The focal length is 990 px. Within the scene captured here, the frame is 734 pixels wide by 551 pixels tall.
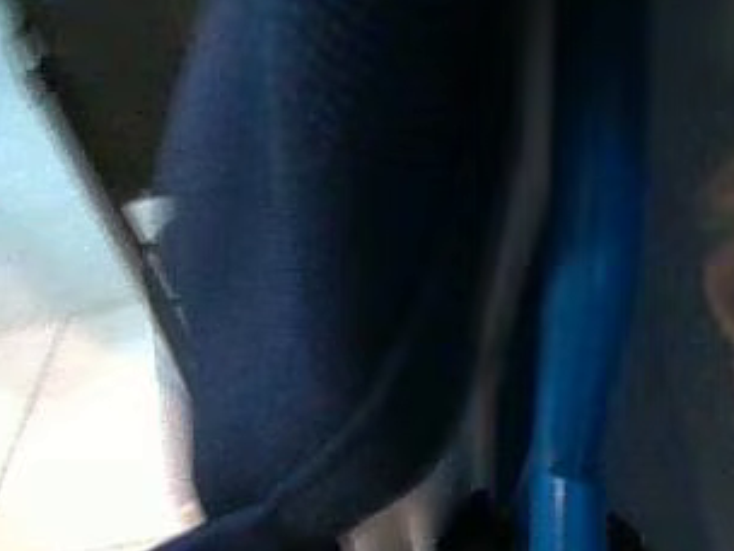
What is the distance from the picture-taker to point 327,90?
0.069 metres

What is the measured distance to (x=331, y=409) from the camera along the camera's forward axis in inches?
3.30

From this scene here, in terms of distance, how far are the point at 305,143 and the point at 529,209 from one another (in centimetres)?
1.8

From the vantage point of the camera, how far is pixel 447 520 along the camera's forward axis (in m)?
0.092

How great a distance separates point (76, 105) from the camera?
3.373 feet

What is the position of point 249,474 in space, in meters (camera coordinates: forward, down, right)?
(0.099, 0.020, -0.012)

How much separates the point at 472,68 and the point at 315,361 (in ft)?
0.091

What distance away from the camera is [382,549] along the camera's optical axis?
102 millimetres

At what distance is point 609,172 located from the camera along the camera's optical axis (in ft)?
0.234

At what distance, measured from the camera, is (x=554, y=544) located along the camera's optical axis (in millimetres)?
72

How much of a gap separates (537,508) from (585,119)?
3.0 centimetres

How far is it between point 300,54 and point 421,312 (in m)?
0.022

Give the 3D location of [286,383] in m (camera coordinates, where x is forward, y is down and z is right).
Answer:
(0.087, 0.010, -0.007)

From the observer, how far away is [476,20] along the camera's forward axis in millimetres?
67
